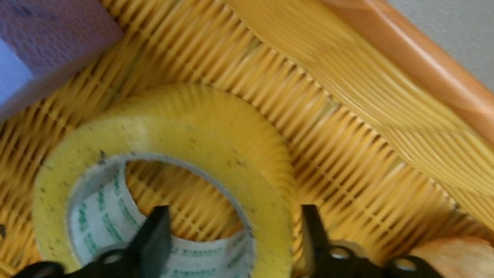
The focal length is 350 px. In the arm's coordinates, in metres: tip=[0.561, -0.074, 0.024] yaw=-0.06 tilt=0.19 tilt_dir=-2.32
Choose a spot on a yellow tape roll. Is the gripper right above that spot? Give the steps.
Yellow tape roll: at (176, 190)
Spot straight below the gripper: (243, 193)
Offset right in the image ≈ -0.037 m
Offset up in the image ≈ 0.000 m
Image right, in the arm's axes = (cos(yaw), sin(yaw)) = (cos(-0.06), sin(-0.06)) = (0.998, -0.060)
Image up, in the arm's axes = (-sin(yaw), cos(yaw)) = (0.060, 0.998)
Move = offset right × image right + offset up × image up = -0.037 × (0.998, -0.060) + 0.000 × (0.060, 0.998) = (-0.037, 0.002) m
Goal = tip + move = (0.561, -0.074) + (-0.037, 0.002) = (0.524, -0.072) m
Distance to move = √((-0.037)² + 0.002²) = 0.037 m
Lined up (within 0.02 m)? 0.037 ≥ 0.02, so no
